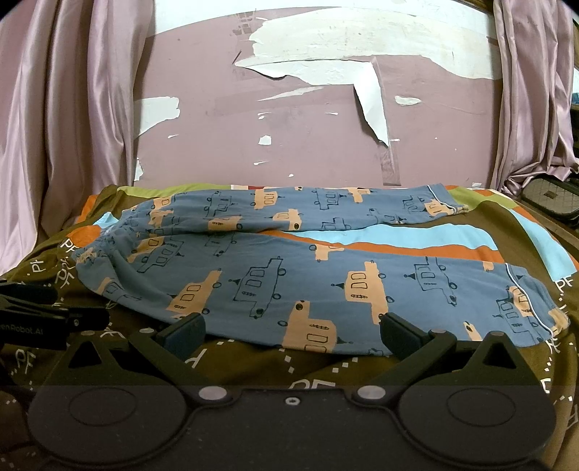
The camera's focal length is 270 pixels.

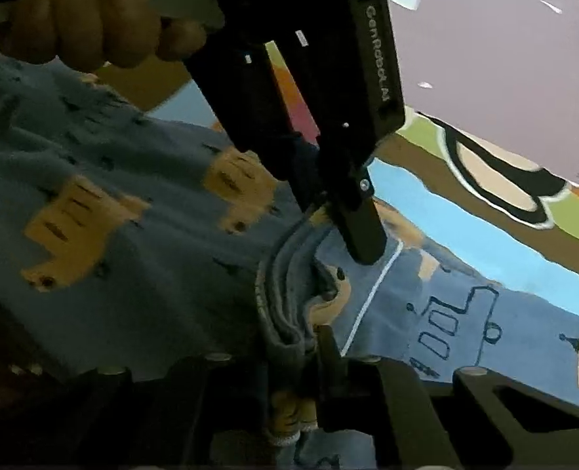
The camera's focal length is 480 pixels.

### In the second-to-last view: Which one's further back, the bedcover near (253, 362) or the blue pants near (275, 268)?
blue pants

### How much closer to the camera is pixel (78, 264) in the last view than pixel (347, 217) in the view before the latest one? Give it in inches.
8.7

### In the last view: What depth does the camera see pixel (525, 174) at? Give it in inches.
17.3

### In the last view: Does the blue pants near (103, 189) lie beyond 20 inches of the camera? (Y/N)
N

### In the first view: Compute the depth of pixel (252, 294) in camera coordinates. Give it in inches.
10.6

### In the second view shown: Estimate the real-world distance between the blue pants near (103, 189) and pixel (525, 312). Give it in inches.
9.1

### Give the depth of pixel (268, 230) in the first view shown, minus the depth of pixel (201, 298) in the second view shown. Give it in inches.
6.9

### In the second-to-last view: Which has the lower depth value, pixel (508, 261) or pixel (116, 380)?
pixel (116, 380)

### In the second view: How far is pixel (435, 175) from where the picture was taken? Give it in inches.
15.2

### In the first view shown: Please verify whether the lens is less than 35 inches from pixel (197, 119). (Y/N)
Y

